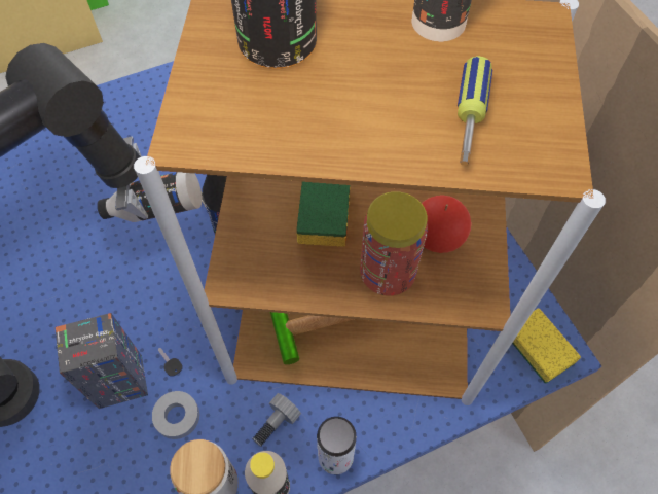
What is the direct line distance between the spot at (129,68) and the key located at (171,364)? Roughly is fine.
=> 1768 mm
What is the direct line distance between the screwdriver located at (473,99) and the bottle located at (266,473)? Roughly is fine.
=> 529 mm
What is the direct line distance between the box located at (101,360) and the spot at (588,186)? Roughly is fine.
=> 653 mm
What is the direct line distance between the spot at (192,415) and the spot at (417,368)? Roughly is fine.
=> 357 mm
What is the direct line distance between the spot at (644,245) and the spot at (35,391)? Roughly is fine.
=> 988 mm
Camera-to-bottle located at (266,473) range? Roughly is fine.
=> 829 mm
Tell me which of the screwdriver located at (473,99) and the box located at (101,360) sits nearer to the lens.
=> the screwdriver
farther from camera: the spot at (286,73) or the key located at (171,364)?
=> the key located at (171,364)
